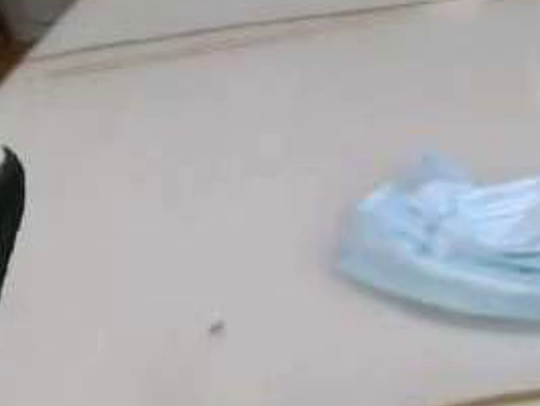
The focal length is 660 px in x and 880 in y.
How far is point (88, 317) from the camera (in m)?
0.396
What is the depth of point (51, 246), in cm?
45.5
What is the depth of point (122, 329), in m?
0.382
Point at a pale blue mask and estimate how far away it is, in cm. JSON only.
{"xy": [502, 244], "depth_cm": 33.8}
